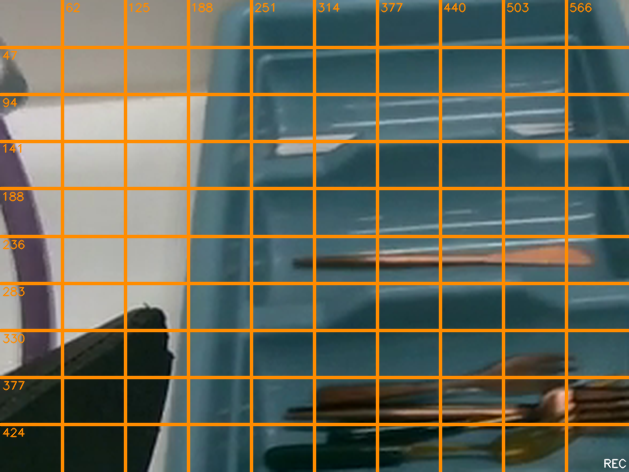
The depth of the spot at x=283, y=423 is fifty-three centimetres.
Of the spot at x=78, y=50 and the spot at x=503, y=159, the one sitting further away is the spot at x=78, y=50.
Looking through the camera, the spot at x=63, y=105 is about seventy-two centimetres away.
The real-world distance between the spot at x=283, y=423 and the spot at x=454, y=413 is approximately ten centimetres.
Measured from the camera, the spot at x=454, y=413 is fifty centimetres away.
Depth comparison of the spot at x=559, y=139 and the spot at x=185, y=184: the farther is the spot at x=185, y=184.
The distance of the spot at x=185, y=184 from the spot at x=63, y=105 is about fourteen centimetres.
